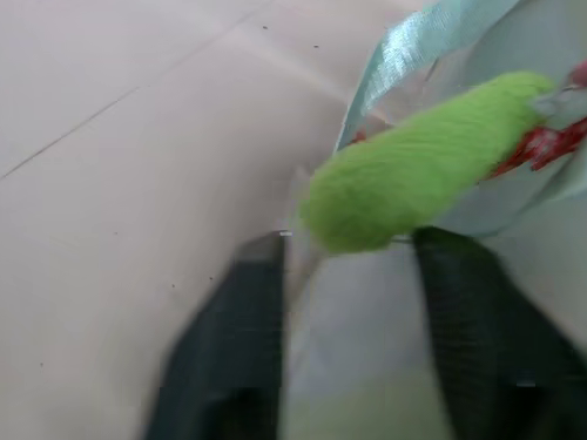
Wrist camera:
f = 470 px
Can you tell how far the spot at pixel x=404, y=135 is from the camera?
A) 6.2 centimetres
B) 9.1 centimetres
B
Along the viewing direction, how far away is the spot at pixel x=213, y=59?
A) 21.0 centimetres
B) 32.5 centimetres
B
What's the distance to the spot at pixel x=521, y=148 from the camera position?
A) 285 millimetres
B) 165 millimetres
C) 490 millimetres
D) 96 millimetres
D
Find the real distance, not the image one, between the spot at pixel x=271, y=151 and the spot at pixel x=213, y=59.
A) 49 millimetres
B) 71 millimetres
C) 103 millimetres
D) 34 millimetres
C
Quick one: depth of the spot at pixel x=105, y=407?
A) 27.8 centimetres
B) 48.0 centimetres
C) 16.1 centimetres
C
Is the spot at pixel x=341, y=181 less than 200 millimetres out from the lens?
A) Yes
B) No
A
